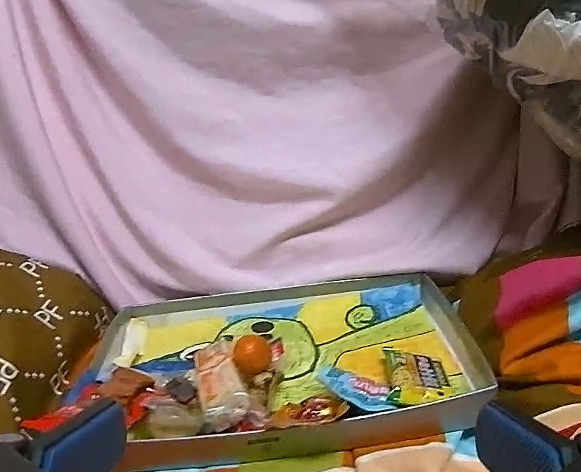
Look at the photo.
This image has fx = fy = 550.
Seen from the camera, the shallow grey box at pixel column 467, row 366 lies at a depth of 18.0 inches.
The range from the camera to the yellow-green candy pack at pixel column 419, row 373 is 17.0 inches.
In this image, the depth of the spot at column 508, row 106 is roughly 25.8 inches.
